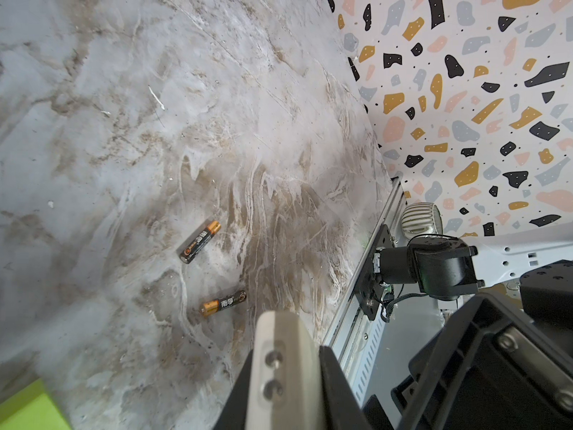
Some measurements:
What's the distance from my viewpoint to the point at (21, 288), in inches? Roughly is fine. Leave out the unit.
5
Depth check: which is nearer the camera, the point at (19, 347) or the point at (454, 100)?
point at (19, 347)
Next, the distance between the point at (19, 347) and the point at (21, 288). I need it in inches. Roughly is fine. Leave out the unit.
1
